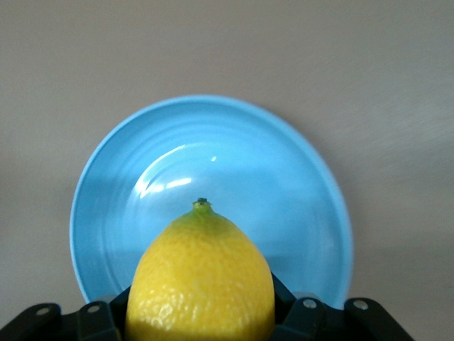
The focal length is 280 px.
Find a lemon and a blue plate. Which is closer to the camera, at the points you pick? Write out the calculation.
Lemon: at (202, 280), depth ≈ 9.3 cm
Blue plate: at (298, 185), depth ≈ 18.0 cm
Depths: 9.3 < 18.0
Closer to the camera: lemon
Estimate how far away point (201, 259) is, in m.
0.099
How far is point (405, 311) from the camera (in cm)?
17.8
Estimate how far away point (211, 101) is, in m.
0.174
